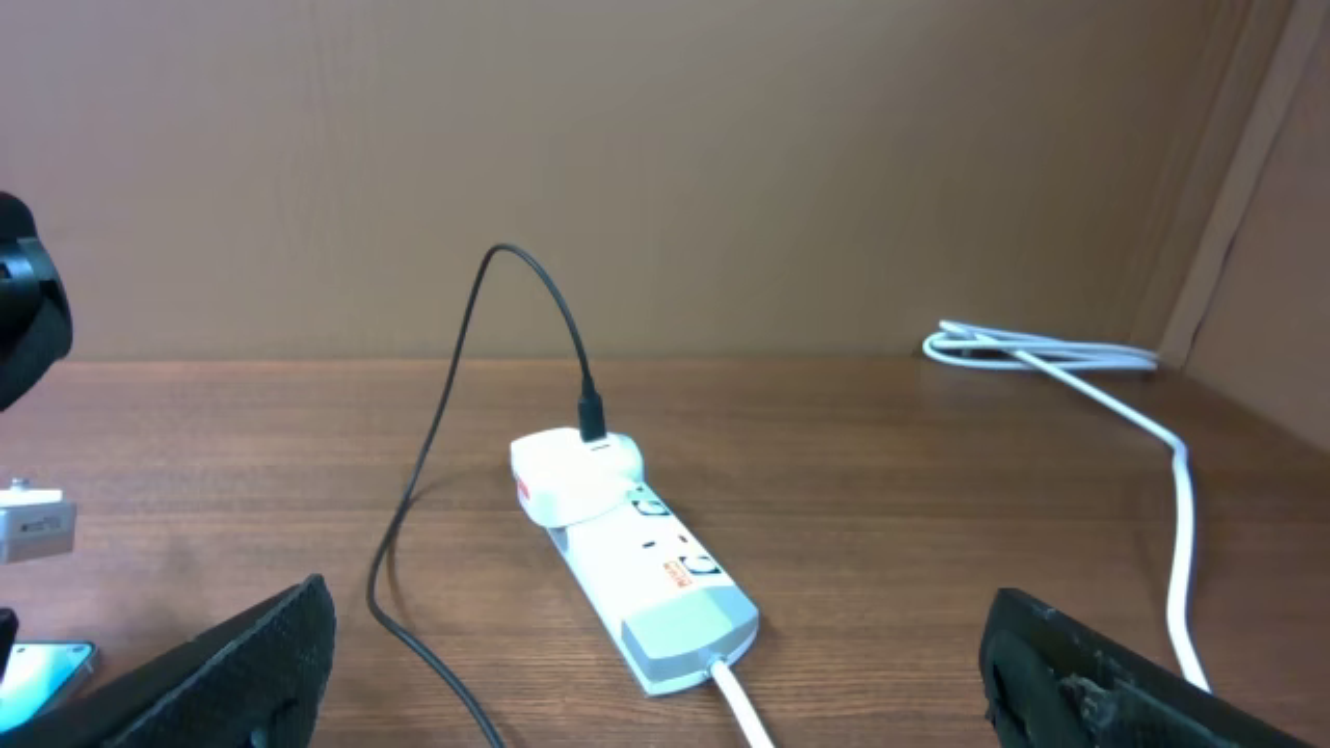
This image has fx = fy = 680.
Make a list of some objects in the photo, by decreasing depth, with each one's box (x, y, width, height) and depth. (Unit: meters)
1. white cable: [923, 320, 286, 372]; 0.661 m
2. white power strip: [511, 428, 260, 318]; 0.312 m
3. white cable: [711, 659, 62, 89]; 0.297 m

